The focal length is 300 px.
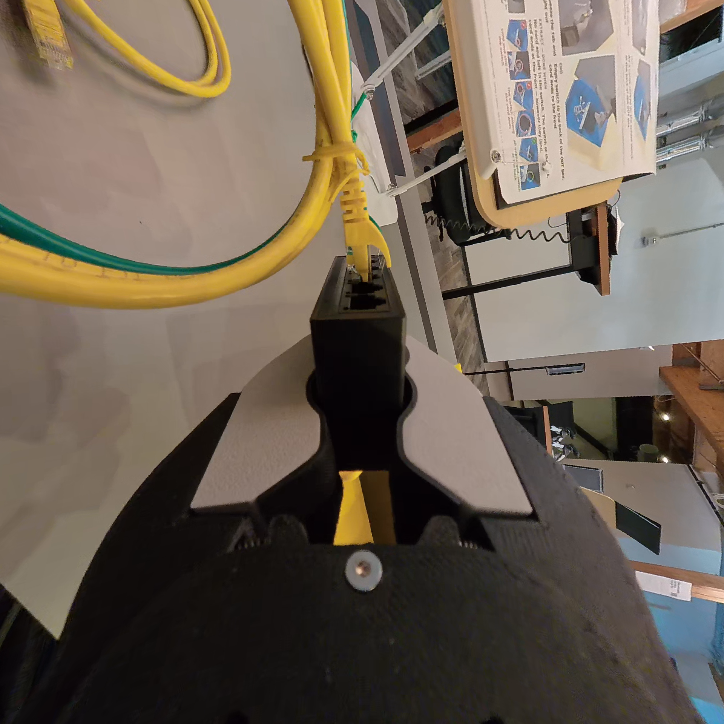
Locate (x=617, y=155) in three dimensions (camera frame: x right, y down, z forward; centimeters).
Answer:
(33.8, -27.2, 40.1)

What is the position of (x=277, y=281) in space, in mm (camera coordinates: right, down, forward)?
(-77, -73, 275)

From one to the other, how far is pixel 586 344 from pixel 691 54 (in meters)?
2.930

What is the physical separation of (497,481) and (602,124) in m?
0.534

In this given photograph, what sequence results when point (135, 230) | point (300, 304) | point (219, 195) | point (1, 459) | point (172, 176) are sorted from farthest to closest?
point (300, 304)
point (219, 195)
point (172, 176)
point (135, 230)
point (1, 459)

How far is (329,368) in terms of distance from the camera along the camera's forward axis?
80 millimetres

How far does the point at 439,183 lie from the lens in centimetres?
167.7

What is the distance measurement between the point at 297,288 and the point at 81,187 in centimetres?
16.2

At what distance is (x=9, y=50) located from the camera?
0.469 feet

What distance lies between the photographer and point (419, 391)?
94 millimetres

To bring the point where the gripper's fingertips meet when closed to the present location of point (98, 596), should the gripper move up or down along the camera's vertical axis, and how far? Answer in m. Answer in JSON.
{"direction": "down", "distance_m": 0.048}

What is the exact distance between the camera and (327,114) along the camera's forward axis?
8.3 cm

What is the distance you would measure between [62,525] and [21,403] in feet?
0.192

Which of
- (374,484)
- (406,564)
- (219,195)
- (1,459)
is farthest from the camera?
(374,484)

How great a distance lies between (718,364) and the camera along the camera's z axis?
15.334 feet

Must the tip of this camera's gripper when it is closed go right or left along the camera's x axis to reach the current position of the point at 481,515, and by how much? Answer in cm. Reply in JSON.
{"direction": "right", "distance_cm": 2.4}

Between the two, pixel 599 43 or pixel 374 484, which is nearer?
pixel 374 484

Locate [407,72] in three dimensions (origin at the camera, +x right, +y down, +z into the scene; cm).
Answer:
(46.3, -295.2, 309.5)

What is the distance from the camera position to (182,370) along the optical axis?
19.5 cm

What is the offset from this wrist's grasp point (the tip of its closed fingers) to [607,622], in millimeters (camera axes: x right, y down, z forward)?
(38, 51, -96)

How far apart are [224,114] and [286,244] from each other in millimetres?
251

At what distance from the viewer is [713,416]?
4778 mm

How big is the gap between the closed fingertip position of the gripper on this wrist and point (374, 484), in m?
0.244

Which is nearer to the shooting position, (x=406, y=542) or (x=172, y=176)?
(x=406, y=542)

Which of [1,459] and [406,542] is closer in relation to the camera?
[406,542]

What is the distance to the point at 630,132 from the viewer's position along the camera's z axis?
1.319 ft

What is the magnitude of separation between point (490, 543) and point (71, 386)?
0.191 m
